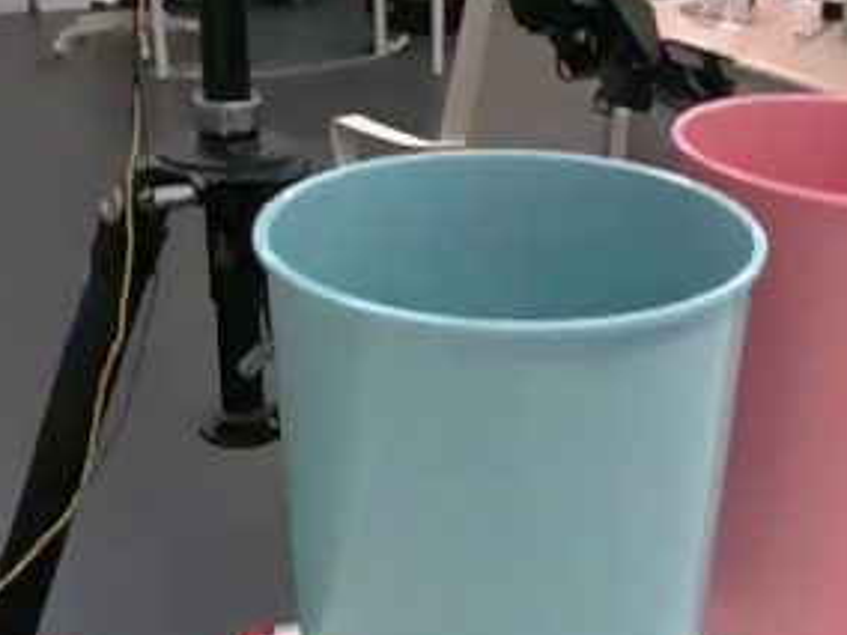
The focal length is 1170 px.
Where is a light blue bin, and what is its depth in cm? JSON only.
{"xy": [502, 448], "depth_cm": 32.5}
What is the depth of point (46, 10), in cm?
606.4
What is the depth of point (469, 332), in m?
0.309
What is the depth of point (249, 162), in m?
0.758
